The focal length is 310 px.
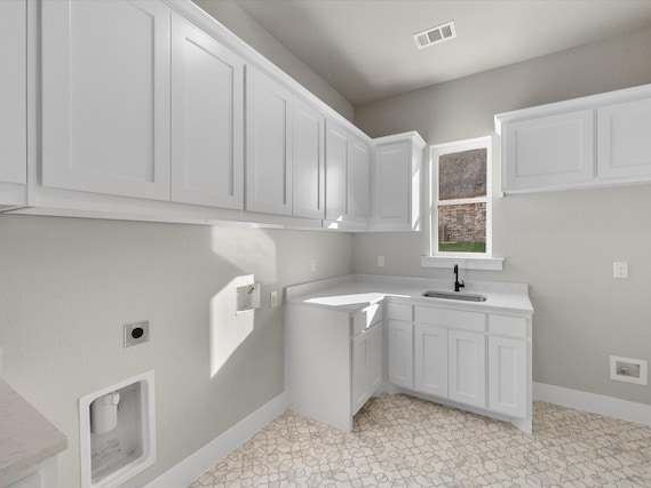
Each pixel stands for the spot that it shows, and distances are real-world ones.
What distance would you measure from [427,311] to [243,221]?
1654mm

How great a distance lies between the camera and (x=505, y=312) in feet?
7.07

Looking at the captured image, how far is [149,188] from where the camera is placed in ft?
3.79

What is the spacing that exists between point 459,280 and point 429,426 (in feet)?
4.20

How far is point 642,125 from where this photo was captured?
6.52ft

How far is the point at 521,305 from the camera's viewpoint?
2.19 m

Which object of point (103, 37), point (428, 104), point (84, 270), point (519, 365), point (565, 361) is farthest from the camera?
point (428, 104)

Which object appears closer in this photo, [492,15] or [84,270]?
[84,270]

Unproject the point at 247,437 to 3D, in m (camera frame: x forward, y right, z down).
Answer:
(2.10, -0.53, 1.33)

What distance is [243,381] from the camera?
6.90 feet

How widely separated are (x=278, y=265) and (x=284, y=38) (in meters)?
1.79

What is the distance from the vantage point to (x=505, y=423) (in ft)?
7.32

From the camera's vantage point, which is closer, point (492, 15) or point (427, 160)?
point (492, 15)

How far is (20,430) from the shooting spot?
65 centimetres

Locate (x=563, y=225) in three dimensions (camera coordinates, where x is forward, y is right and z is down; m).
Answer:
(2.49, 1.95, -0.15)

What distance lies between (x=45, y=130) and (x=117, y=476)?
4.96 feet

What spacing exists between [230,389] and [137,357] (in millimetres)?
708

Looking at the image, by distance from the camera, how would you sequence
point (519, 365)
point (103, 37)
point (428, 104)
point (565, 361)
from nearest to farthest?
point (103, 37), point (519, 365), point (565, 361), point (428, 104)

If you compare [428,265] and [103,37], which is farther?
[428,265]

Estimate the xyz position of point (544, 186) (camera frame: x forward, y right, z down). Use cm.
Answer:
(227, 164, -43)

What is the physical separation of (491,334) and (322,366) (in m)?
1.25

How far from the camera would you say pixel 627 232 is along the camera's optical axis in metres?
2.28

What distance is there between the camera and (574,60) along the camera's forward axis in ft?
8.12
